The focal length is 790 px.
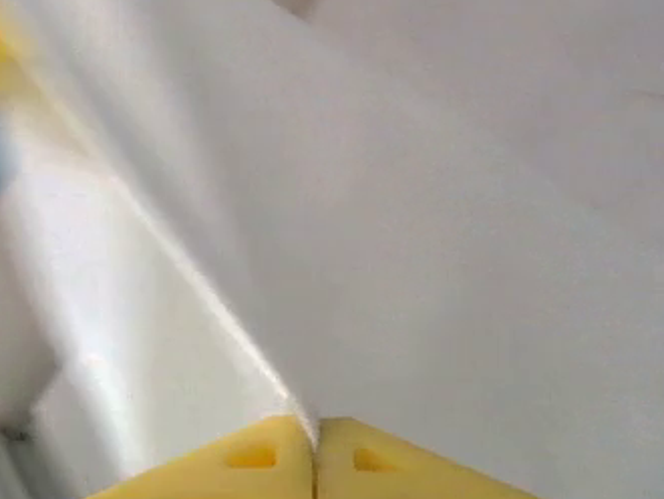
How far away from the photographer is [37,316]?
2.514 ft

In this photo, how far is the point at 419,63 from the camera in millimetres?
601

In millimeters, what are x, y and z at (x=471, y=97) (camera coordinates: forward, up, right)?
(538, 105, 96)

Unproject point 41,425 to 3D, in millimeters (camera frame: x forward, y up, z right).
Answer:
(704, -154, -257)

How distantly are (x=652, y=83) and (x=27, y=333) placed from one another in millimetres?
601

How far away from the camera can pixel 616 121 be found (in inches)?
17.45

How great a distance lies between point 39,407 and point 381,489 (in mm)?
712

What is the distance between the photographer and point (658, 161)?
412mm

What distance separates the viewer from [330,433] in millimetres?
88

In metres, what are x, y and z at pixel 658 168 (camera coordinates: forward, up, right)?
(0.411, 0.043, 0.169)

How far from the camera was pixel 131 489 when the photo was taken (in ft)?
0.247

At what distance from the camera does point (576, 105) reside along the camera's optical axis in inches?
18.48

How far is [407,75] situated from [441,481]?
551 millimetres

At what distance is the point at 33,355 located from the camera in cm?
77.5

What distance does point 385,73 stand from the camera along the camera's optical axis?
0.625 m
